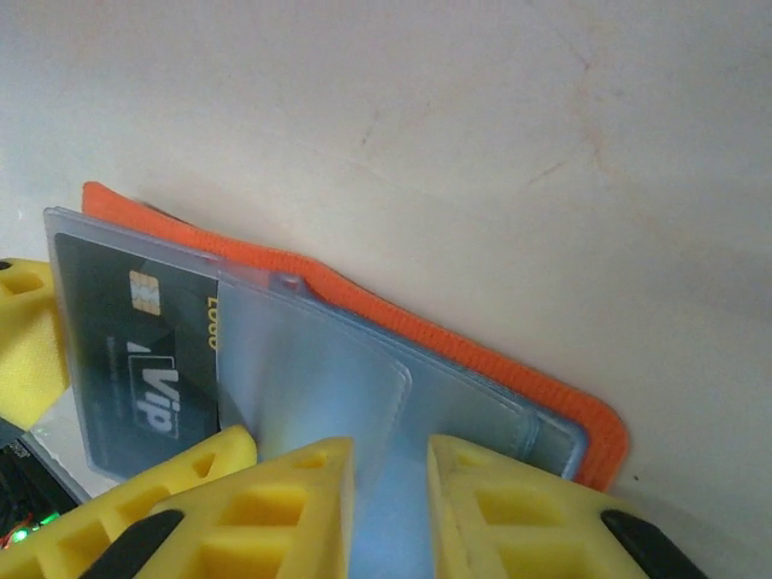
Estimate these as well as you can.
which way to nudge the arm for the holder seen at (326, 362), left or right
Left!
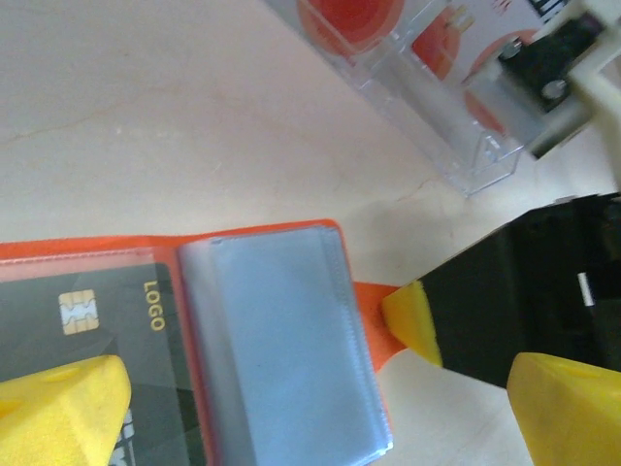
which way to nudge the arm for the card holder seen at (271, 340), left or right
Left!
